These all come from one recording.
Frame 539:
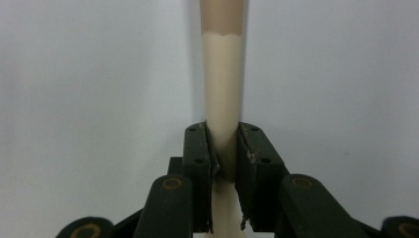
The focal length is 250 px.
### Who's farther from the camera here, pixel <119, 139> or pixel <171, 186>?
Pixel <119, 139>.

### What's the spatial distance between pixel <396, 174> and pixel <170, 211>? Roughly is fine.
About 11 cm.

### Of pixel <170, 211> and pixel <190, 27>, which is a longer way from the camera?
Pixel <190, 27>.

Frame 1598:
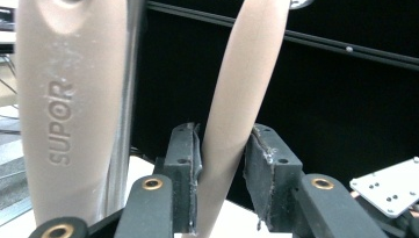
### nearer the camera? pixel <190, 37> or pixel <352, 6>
Pixel <352, 6>.

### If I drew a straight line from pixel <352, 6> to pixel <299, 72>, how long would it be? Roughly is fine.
About 28 cm.

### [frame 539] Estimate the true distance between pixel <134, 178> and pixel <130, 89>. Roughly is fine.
About 4 cm.

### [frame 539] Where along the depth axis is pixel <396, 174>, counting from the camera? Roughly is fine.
About 11 cm.

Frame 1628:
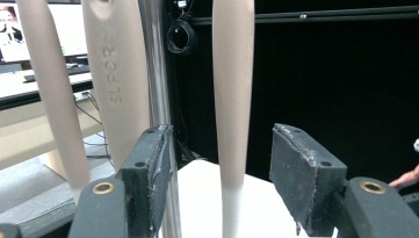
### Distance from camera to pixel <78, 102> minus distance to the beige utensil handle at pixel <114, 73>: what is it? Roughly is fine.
About 146 cm.

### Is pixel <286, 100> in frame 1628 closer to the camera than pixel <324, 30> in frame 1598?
No.

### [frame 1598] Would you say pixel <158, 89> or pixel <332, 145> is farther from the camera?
Pixel <158, 89>.

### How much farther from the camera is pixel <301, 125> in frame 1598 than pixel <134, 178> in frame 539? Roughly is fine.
97 cm.

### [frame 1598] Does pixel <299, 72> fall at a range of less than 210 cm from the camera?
Yes.

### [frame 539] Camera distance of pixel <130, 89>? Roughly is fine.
About 11 cm.

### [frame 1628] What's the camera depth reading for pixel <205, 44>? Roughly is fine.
About 135 cm.

